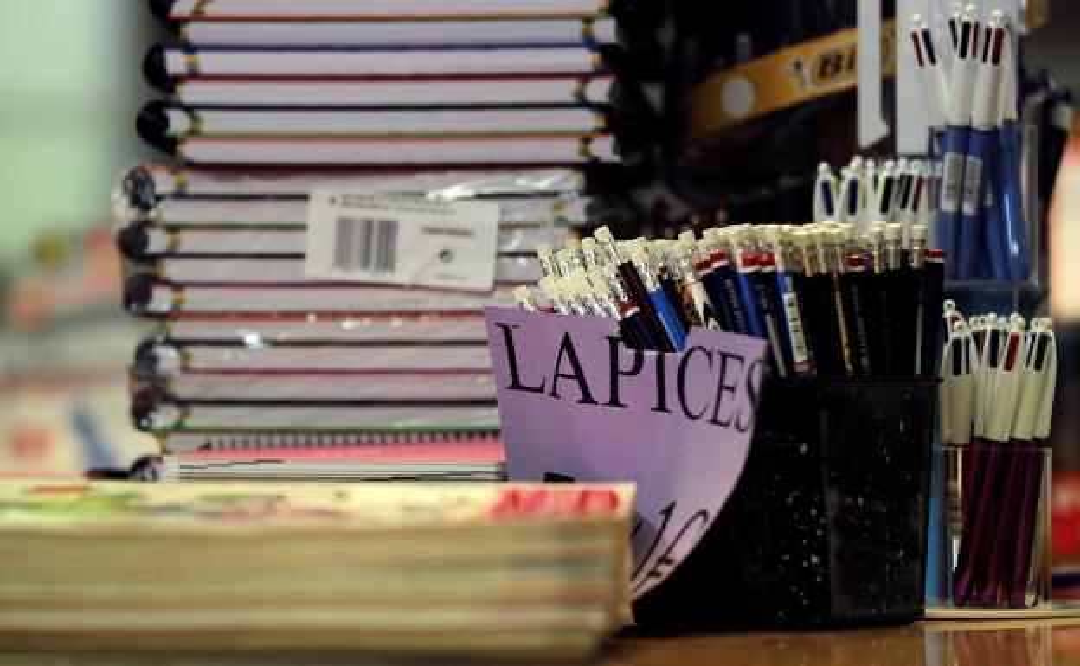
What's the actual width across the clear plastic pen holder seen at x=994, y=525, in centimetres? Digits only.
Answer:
5.8
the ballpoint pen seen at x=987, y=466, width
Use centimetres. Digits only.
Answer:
1.4
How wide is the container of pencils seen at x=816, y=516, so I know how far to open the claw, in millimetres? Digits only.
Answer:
105
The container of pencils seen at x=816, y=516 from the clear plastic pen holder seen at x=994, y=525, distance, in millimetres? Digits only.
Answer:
151
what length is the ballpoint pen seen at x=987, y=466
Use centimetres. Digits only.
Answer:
13.9
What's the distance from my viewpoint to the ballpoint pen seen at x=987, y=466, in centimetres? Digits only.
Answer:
124.1
